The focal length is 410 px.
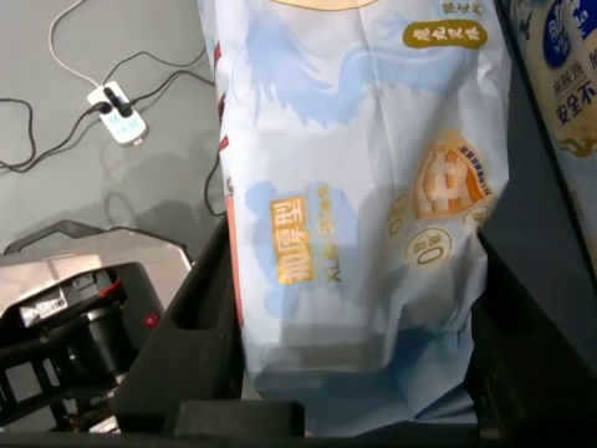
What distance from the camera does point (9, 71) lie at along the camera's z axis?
4.148 feet

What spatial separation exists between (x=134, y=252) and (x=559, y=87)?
33.42 inches

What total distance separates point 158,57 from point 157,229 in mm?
541

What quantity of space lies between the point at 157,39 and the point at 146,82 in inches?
5.94

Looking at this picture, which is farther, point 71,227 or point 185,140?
point 185,140

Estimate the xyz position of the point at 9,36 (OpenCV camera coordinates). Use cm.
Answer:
(-90.6, -58.8, 128.7)

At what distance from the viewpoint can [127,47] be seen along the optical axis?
50.28 inches

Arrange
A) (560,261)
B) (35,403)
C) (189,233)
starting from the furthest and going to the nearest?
(189,233)
(35,403)
(560,261)

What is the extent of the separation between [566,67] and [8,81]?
60.03 inches

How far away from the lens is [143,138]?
4.032 ft

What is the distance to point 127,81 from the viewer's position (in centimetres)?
125.8

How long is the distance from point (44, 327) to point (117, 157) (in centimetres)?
53.2

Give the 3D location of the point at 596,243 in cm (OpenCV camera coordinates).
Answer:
(13.5, 0.9, 18.0)

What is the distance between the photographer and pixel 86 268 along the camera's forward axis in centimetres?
87.9

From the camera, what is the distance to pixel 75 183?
1.21 meters

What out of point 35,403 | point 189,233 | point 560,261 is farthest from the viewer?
point 189,233

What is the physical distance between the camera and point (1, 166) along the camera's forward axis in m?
1.21

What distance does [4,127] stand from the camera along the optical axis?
1.23 meters

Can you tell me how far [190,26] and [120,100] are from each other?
0.32 meters

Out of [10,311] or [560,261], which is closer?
[560,261]

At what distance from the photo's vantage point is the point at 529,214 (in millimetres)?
200

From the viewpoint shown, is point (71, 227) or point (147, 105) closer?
point (71, 227)

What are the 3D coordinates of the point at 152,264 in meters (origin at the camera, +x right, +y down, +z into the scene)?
(-0.310, 0.087, 0.872)
